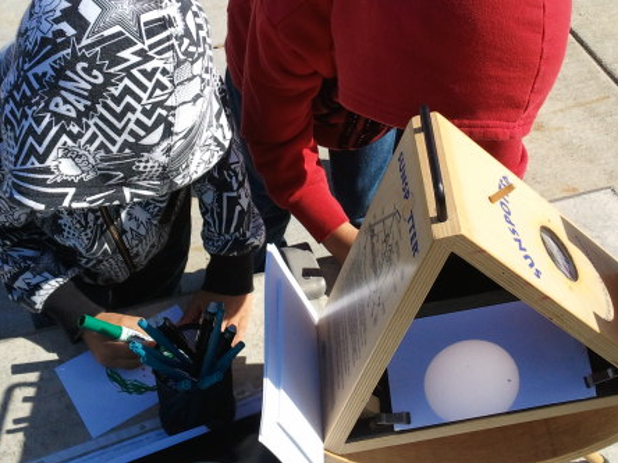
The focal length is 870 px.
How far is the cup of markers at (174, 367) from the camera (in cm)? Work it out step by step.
Edges: (80, 327), (237, 328)
Actual size ≈ 22.0 cm
Apparent size = sqrt((237 - 80)^2 + (328 - 327)^2) = 157 px
Depth = focal length * actual size / apparent size = 870 * 22.0 / 157 = 121.9 cm
